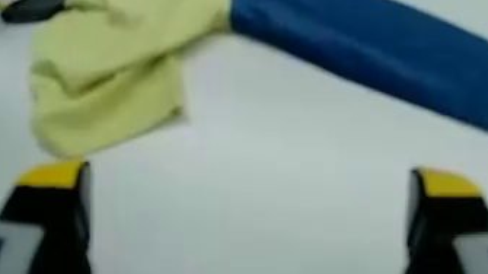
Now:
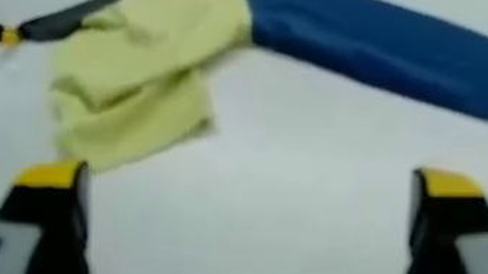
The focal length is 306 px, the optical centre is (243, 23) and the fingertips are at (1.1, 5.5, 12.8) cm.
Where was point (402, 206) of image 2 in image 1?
[399, 205]
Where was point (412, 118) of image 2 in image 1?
[393, 117]
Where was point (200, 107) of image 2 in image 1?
[173, 95]
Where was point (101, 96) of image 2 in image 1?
[77, 81]
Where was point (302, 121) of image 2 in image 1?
[274, 114]
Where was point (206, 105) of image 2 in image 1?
[179, 93]
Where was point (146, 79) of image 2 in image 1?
[122, 64]
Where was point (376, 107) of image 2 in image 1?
[354, 102]
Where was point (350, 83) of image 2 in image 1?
[325, 76]
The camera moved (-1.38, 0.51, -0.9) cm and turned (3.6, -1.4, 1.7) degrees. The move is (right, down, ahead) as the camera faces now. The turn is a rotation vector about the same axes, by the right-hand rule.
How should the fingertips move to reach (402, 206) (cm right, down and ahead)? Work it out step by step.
Same point in image 1: (399, 205)
Lens distortion: too large to triangulate
Estimated depth ≈ 14.3 cm
Right of the camera ≈ 9.7 cm
Down from the camera ≈ 11.1 cm
Offset = (right, down, depth) - fingertips = (9.7, 11.1, 14.3) - (1.1, 5.5, 12.8) = (8.6, 5.6, 1.5) cm
Between the fingers? no
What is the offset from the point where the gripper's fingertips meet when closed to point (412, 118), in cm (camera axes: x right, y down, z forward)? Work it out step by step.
Same point in image 1: (393, 117)
Lens distortion: too large to triangulate
Estimated depth ≈ 18.7 cm
Right of the camera ≈ 12.1 cm
Down from the camera ≈ 6.8 cm
Offset = (right, down, depth) - fingertips = (12.1, 6.8, 18.7) - (1.1, 5.5, 12.8) = (11.0, 1.3, 5.9) cm
Between the fingers? no
